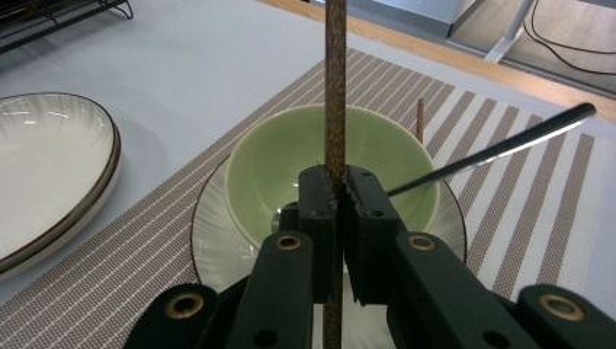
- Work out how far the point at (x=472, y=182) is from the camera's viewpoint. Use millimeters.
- 267 millimeters
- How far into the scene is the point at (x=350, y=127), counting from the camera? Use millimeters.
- 222 millimeters
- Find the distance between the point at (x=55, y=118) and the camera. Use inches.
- 11.4 inches
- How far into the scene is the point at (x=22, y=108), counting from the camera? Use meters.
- 0.286 meters
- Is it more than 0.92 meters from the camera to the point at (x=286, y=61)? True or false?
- false
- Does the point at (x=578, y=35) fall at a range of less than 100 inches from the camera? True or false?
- true
